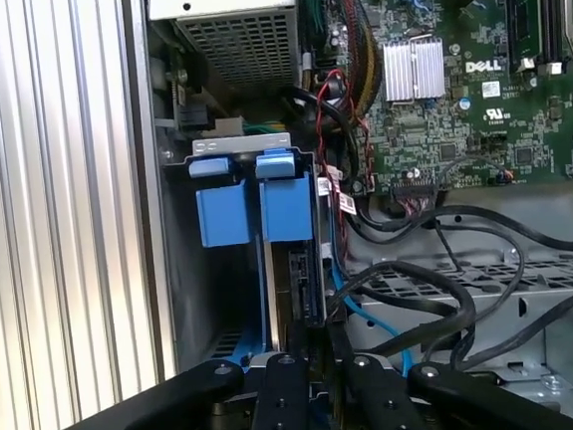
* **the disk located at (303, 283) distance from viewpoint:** 17.6 centimeters.
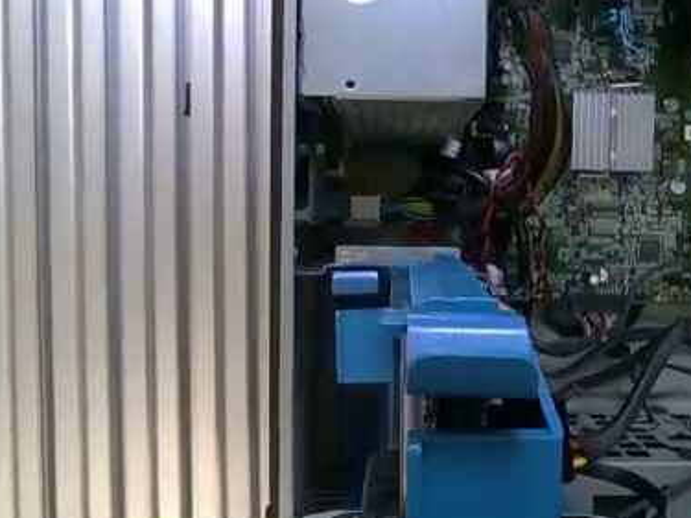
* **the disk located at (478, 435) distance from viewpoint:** 10.7 centimeters.
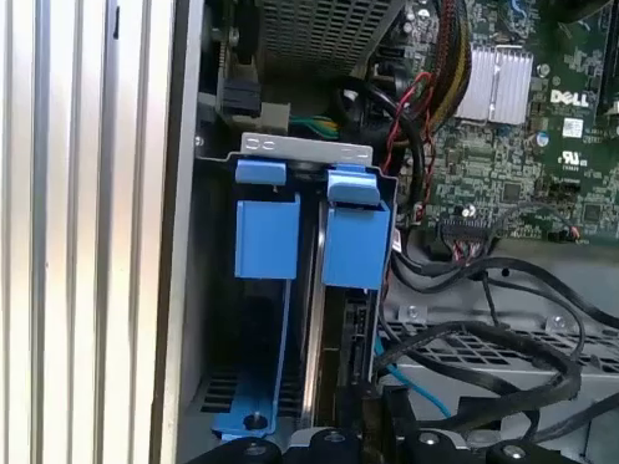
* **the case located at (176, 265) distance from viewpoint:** 15.4 centimeters.
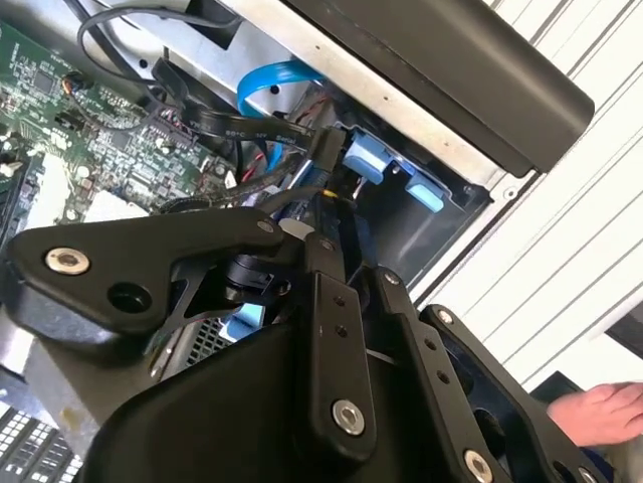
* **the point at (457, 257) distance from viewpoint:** 16.7 centimeters.
